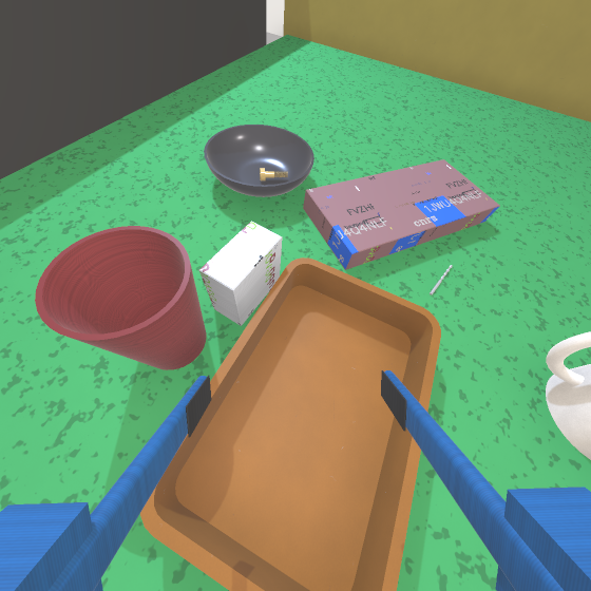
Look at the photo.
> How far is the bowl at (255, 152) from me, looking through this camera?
~35.8cm.
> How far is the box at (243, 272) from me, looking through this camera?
~18.4cm.
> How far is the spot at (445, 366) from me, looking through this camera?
~22.8cm.
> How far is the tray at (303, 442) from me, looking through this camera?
~18.3cm.
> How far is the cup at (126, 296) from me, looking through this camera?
~18.2cm.
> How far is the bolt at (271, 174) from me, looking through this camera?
~32.9cm.
